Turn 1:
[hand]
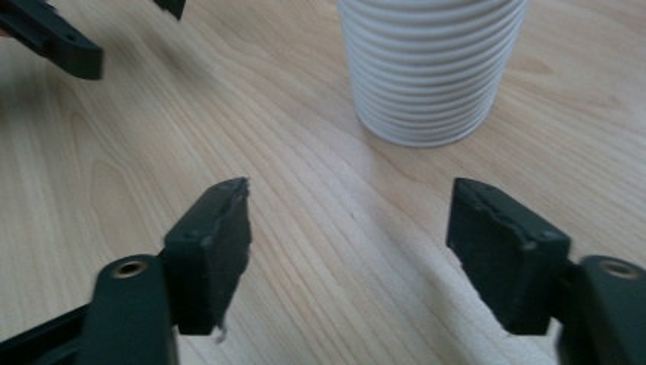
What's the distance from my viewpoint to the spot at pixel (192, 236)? 6.6 cm
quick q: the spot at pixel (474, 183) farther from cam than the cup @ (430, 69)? Nope
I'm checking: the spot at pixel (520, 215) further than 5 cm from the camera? Yep
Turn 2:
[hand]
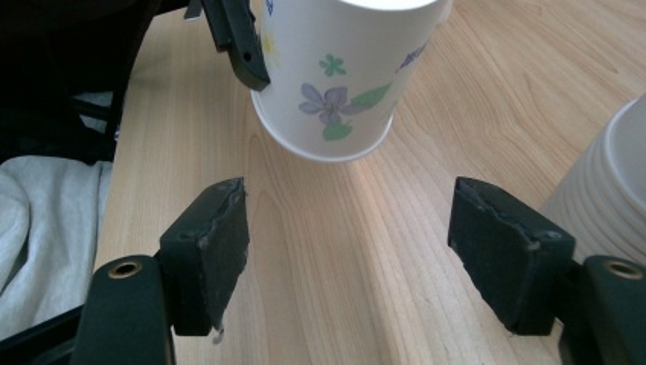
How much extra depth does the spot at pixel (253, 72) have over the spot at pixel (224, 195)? 4.1 cm
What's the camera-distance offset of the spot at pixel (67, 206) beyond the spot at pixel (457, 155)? 4.9 cm
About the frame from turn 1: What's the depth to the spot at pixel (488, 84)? 13.9 cm
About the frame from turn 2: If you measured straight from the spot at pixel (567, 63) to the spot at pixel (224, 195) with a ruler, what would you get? 30.2 cm
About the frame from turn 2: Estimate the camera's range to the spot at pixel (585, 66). 26.0 cm
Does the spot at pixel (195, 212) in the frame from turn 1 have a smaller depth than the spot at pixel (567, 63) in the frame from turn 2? Yep
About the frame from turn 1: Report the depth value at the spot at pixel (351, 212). 15.6 cm
